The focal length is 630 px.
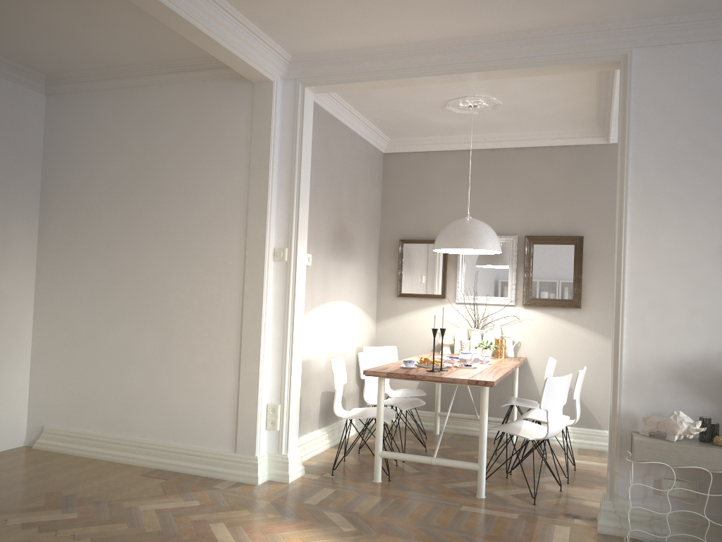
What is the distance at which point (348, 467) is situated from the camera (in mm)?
4492

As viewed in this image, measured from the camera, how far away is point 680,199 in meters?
3.36

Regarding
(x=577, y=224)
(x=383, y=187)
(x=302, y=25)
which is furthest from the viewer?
(x=383, y=187)

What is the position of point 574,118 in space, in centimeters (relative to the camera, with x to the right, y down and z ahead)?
(177, -135, 518)

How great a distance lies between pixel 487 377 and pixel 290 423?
1.32 meters

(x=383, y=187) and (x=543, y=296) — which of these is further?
(x=383, y=187)

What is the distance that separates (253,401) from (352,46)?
7.67ft

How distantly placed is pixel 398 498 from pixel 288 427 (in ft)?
2.77

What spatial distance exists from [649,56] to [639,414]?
196 centimetres

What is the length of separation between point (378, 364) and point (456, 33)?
2691mm

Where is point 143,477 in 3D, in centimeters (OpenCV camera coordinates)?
(-141, 127, 405)

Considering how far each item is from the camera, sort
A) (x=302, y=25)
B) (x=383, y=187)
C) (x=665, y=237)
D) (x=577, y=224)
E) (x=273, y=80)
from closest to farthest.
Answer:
(x=665, y=237), (x=302, y=25), (x=273, y=80), (x=577, y=224), (x=383, y=187)

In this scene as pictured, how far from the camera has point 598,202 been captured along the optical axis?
5507 mm

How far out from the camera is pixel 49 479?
3.92 metres

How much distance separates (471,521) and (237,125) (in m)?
2.87

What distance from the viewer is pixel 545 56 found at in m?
3.63

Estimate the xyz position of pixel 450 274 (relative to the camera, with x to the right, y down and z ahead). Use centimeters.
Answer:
(85, -6, 594)

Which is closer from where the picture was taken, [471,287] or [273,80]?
[273,80]

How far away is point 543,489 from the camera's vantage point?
4164 mm

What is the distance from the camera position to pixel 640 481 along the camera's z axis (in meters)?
3.37

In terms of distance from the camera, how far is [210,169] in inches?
168

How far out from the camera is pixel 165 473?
416 cm

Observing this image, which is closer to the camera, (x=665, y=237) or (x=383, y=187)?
(x=665, y=237)
